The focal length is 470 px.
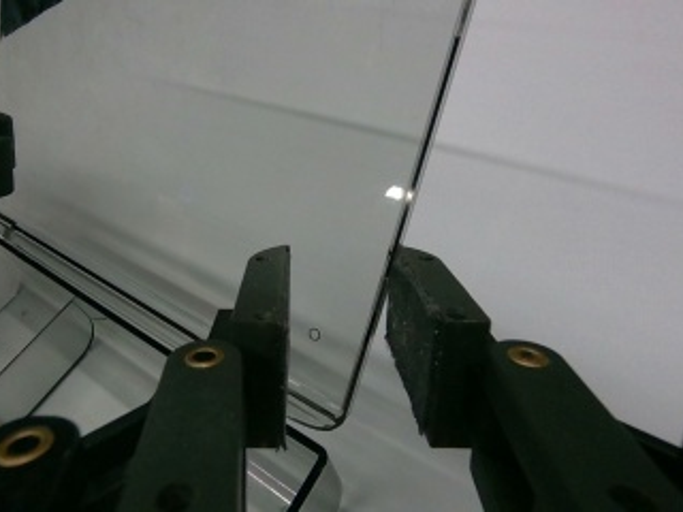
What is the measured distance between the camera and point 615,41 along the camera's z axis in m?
0.255

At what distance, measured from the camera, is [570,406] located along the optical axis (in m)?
0.063

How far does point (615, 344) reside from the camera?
15.9cm

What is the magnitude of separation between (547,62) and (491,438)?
0.782 ft

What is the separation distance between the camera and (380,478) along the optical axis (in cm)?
14.3

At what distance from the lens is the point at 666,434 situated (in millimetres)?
141

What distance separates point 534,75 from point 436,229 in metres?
0.114

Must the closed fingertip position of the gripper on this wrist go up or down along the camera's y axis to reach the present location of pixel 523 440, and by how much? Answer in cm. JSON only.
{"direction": "down", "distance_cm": 1.7}

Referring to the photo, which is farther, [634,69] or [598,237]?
[634,69]

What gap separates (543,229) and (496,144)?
0.174 ft

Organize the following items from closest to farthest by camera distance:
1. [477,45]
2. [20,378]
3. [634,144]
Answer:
[20,378] → [634,144] → [477,45]

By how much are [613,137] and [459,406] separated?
185mm

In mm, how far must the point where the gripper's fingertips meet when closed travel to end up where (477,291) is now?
83

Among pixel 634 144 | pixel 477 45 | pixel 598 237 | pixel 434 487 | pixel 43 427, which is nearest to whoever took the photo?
pixel 43 427

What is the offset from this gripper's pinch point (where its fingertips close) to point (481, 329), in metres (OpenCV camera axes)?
(0.023, 0.005, -0.037)

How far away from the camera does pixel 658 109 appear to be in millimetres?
221

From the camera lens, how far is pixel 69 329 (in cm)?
17.3

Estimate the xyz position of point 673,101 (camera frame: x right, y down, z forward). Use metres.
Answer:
(0.149, -0.070, 0.222)

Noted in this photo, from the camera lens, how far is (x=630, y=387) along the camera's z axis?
151mm

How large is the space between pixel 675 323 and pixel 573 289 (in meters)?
0.031

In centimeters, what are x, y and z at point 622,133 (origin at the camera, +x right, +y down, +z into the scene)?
(12.3, -5.4, 21.5)

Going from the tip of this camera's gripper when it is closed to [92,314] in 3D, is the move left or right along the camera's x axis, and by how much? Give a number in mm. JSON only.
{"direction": "left", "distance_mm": 99}

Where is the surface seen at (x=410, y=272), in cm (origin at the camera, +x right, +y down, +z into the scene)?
(1.3, 0.3, 9.3)

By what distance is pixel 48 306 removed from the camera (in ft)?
0.660

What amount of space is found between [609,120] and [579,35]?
7.3 cm

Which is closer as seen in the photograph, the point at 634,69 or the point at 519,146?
the point at 519,146

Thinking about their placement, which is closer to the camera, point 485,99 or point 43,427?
point 43,427
